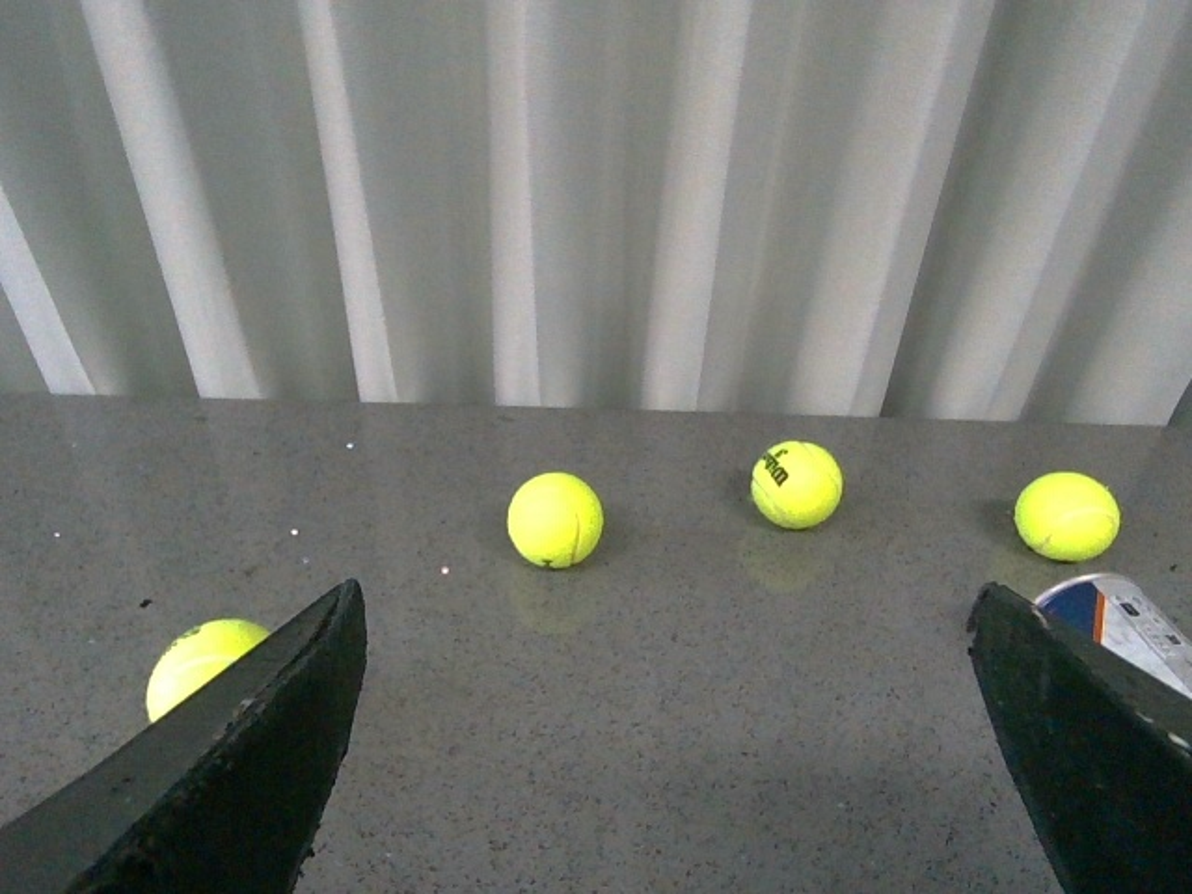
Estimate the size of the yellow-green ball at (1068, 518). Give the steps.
Physical size ≈ 6.7 cm
Opposite edges: (1068, 472), (1068, 561)
Size in pixels = 561 - 472 = 89 px
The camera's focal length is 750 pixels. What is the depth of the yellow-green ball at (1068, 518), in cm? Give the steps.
Distance = focal length * physical size / size in pixels = 750 * 6.7 / 89 = 56.5 cm
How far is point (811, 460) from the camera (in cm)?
56.1
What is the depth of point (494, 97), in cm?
59.1
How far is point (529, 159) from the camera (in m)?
0.607
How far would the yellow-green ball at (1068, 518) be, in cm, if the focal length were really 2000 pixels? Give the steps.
Distance = focal length * physical size / size in pixels = 2000 * 6.7 / 89 = 150.6 cm
